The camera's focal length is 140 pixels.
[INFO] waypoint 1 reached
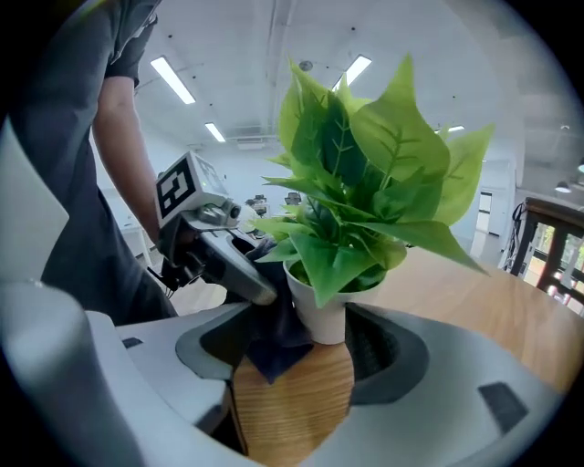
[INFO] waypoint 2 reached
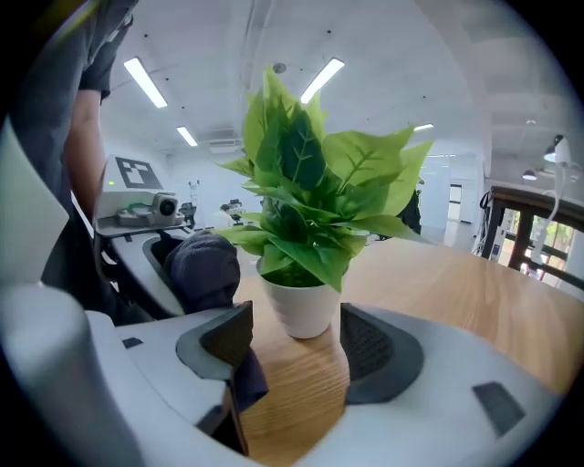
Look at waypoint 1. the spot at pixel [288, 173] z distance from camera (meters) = 5.22
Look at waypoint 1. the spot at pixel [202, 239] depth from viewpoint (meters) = 0.12
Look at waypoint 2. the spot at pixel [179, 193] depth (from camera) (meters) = 4.33
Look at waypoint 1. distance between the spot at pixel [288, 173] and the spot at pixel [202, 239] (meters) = 5.65
